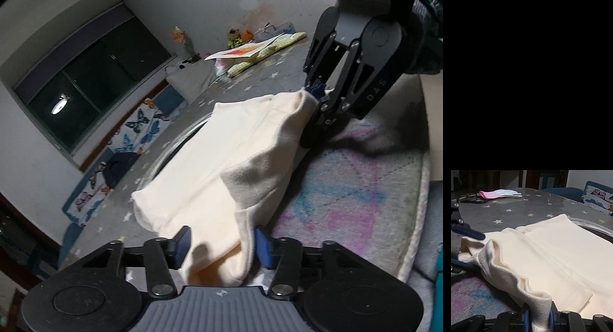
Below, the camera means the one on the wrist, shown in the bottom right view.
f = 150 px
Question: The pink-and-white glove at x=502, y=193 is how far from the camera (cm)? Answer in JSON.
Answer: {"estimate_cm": 59.1}

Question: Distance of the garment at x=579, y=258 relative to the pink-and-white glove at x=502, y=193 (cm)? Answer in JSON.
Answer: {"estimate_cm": 46.1}

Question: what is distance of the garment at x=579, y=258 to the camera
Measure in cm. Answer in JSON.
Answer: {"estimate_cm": 26.8}

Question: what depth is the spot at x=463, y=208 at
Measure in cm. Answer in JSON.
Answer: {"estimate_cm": 47.3}

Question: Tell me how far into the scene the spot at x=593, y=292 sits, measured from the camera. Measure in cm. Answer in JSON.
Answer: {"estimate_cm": 18.0}

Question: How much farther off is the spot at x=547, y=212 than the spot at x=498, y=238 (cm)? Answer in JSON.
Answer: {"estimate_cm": 21.5}

